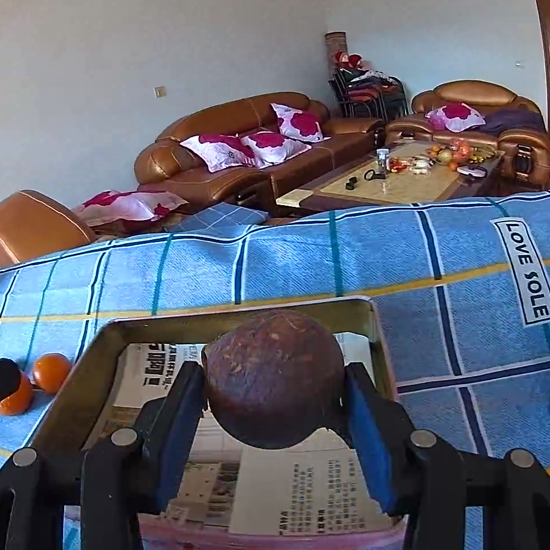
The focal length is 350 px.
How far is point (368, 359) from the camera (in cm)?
22.8
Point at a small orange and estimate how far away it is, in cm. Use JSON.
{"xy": [50, 371], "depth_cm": 24.7}
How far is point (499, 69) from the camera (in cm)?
259.1
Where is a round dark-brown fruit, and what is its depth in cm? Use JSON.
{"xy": [277, 371], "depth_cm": 9.9}
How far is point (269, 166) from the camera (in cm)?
224.1
